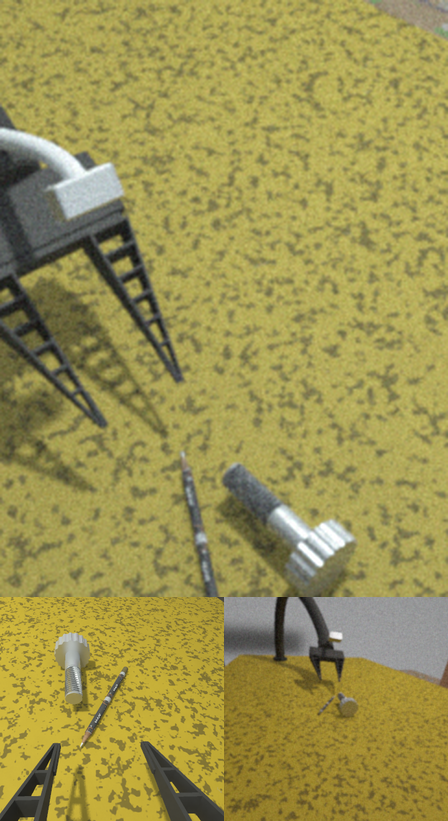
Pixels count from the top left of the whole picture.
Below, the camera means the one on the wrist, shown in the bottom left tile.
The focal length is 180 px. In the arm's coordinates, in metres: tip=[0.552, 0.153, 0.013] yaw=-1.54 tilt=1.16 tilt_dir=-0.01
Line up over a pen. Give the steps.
Pen: pixel (104, 706)
Where the gripper would land if lowered straight down: (93, 770)
Error right in the picture ≈ 0.015 m
Error up in the picture ≈ 0.074 m
Picture right, in the arm's axes = (cos(yaw), sin(yaw)) = (cos(-1.54), sin(-1.54)) = (0.031, -1.000)
Picture up, in the arm's axes = (-sin(yaw), cos(yaw)) = (1.000, 0.031)
Move = error right · picture right + error up · picture up = 0.015 · (0.031, -1.000) + 0.074 · (1.000, 0.031) = (0.074, -0.013) m
Target = tip + move = (0.552, 0.153) + (0.074, -0.013) = (0.626, 0.140) m
Length of the move = √(0.074² + (-0.013)²) = 0.075 m
Already lined up (within 0.02 m)? 0.075 ≥ 0.02, so no
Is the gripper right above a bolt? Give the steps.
Bolt: pixel (72, 654)
Where the gripper would land if lowered straight down: (93, 770)
Error right in the picture ≈ -0.025 m
Error up in the picture ≈ 0.135 m
Picture right, in the arm's axes = (cos(yaw), sin(yaw)) = (cos(-1.54), sin(-1.54)) = (0.031, -1.000)
Picture up, in the arm's axes = (-sin(yaw), cos(yaw)) = (1.000, 0.031)
Move = error right · picture right + error up · picture up = -0.025 · (0.031, -1.000) + 0.135 · (1.000, 0.031) = (0.134, 0.029) m
Target = tip + move = (0.552, 0.153) + (0.134, 0.029) = (0.686, 0.182) m
Length of the move = √(0.134² + 0.029²) = 0.137 m
Lined up (within 0.02 m)? 0.137 ≥ 0.02, so no
